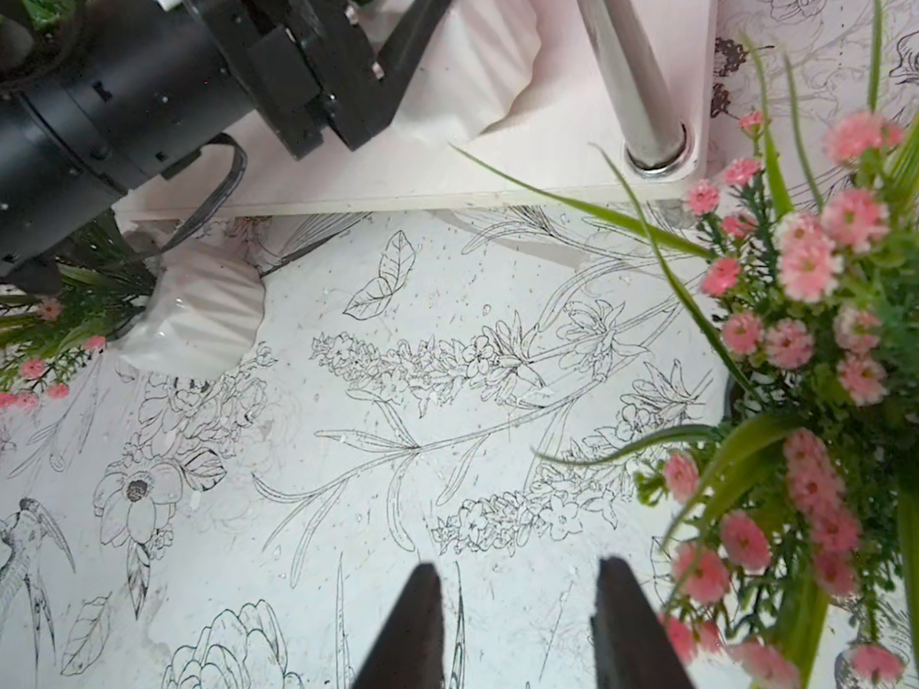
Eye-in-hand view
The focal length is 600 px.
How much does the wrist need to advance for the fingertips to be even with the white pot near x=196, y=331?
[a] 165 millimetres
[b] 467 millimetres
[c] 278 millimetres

[c] 278 millimetres

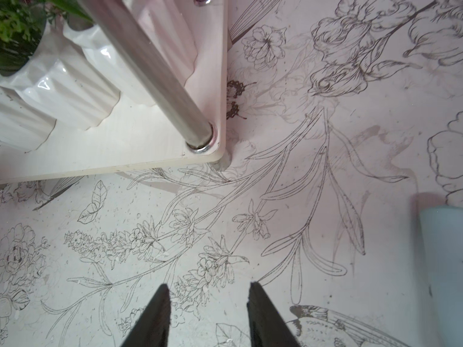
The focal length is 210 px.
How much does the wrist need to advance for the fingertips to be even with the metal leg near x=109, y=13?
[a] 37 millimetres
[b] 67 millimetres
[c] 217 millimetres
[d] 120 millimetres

[a] 37 millimetres

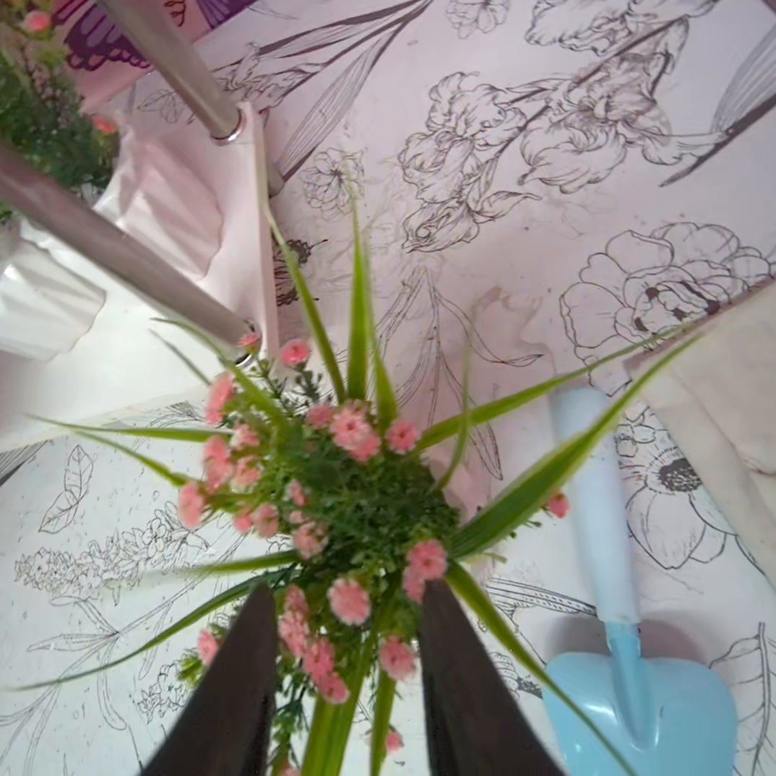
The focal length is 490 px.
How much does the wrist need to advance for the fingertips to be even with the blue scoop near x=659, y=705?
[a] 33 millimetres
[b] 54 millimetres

[b] 54 millimetres

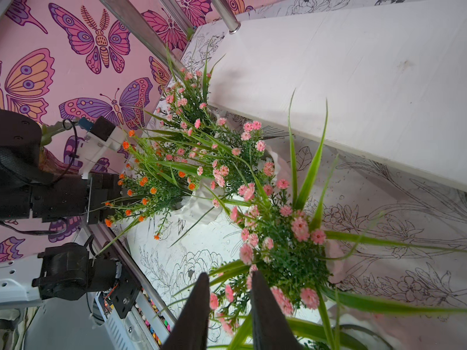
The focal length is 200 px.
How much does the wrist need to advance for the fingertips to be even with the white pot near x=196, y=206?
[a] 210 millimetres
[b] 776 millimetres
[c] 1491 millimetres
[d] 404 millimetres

[a] 210 millimetres

